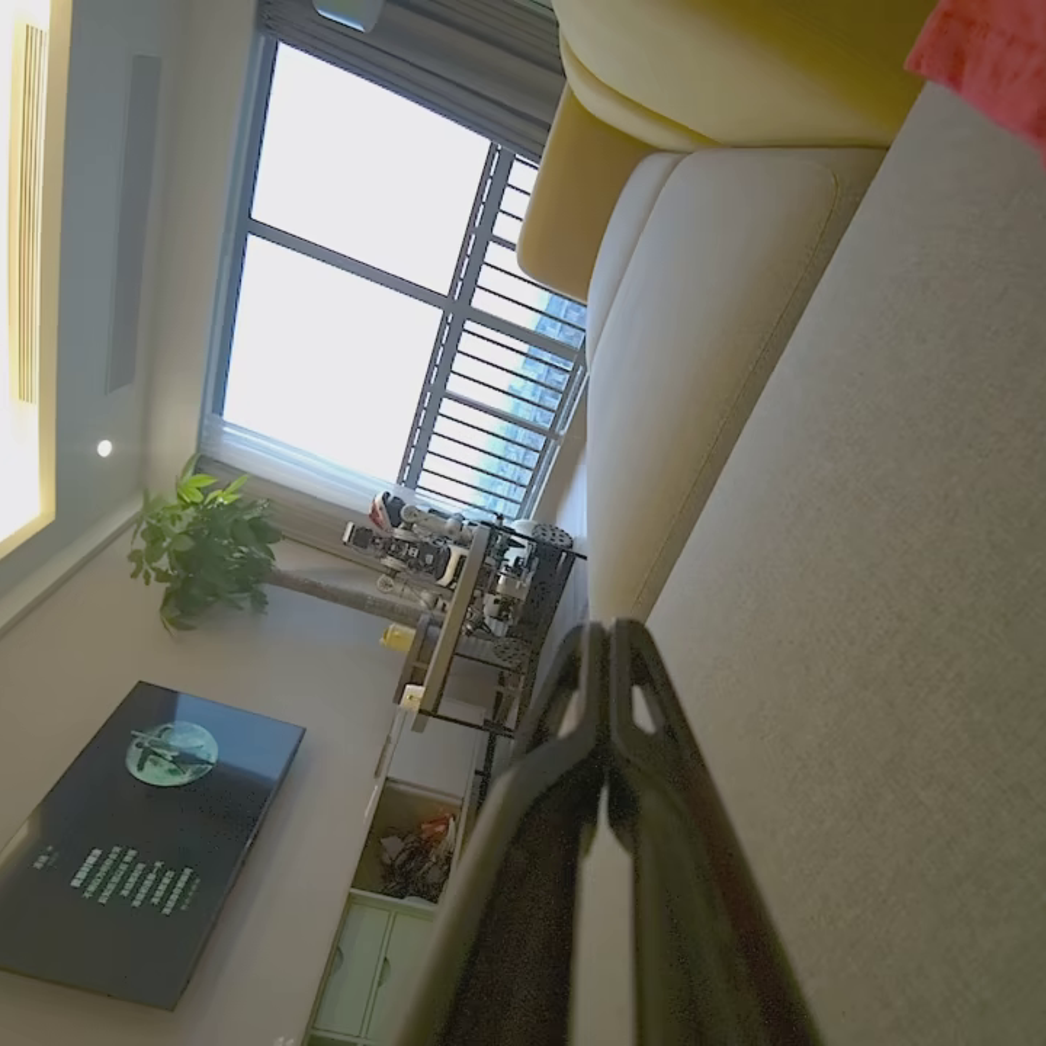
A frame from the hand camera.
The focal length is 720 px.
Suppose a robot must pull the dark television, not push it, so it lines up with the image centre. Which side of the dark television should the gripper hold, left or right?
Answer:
right
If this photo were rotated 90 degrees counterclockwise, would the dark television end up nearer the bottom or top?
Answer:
bottom
